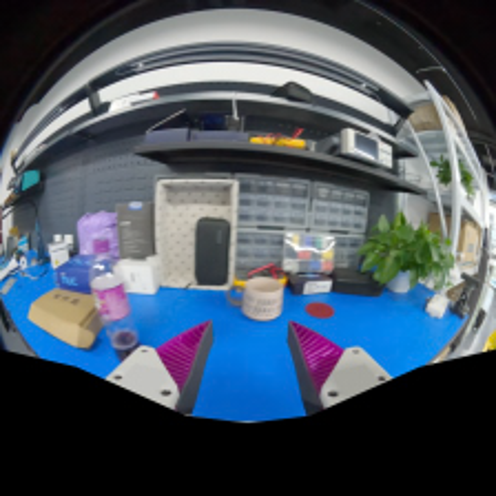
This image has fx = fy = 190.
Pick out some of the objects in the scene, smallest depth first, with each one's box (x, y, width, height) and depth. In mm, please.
- plastic bottle: [89, 239, 51, 122], 222 mm
- beige mug: [241, 277, 42, 44], 440 mm
- red round coaster: [306, 303, 28, 16], 510 mm
- white box: [115, 255, 44, 39], 529 mm
- purple bag: [78, 210, 42, 49], 533 mm
- black case: [195, 217, 35, 69], 576 mm
- gray box: [115, 202, 40, 57], 576 mm
- black case: [332, 268, 51, 29], 594 mm
- white box: [155, 179, 84, 111], 616 mm

